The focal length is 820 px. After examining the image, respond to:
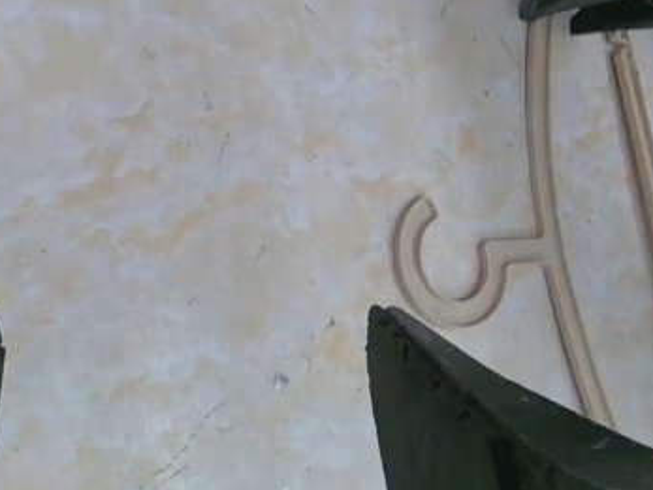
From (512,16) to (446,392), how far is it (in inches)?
19.21

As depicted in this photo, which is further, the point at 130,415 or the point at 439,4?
the point at 439,4

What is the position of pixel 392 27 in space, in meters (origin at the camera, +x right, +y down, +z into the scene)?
(0.037, -0.129, 0.493)

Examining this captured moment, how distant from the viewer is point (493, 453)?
9.4 cm

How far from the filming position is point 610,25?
1.839 feet

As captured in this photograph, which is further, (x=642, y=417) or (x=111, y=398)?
(x=642, y=417)

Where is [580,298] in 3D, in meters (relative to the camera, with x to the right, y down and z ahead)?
(0.155, 0.033, 0.543)

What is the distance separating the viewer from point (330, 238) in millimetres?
443

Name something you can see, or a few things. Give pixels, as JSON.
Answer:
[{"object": "hanger", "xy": [548, 215]}]

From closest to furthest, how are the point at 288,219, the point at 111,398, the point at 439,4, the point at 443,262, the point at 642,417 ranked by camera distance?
the point at 111,398 < the point at 288,219 < the point at 443,262 < the point at 439,4 < the point at 642,417

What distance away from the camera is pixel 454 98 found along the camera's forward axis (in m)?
0.513

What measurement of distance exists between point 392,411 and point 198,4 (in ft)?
1.088

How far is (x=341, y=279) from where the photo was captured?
443mm

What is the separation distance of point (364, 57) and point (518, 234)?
5.71 inches

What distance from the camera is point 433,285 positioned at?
0.477m

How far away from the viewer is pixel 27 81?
35.9 centimetres

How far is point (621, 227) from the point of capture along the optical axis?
0.578 meters

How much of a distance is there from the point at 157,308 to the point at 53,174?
0.079 meters
